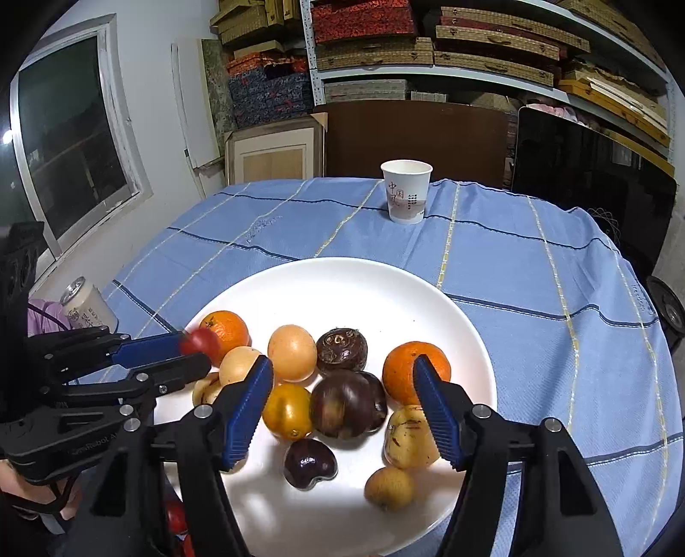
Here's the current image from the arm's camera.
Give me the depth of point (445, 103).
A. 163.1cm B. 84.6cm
B
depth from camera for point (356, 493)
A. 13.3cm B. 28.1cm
A
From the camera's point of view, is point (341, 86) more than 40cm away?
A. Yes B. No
A
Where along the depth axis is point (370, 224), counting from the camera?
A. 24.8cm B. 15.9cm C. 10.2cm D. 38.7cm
D
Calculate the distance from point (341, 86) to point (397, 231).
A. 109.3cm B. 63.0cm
A
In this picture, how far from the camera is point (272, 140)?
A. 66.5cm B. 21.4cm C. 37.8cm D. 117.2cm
D
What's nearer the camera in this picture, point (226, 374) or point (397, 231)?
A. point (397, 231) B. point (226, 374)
B
